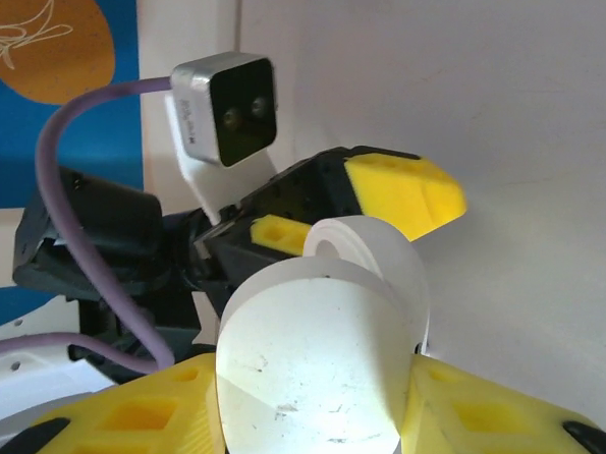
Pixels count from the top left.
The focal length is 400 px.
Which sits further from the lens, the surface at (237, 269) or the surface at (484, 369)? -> The surface at (484, 369)
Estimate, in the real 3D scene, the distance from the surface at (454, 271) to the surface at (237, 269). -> 15.8 cm
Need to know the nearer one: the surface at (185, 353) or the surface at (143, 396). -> The surface at (143, 396)
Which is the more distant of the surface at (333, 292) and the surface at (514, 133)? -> The surface at (514, 133)
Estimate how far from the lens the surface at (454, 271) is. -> 25.3 cm
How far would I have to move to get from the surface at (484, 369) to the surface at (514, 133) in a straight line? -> 13.9 cm
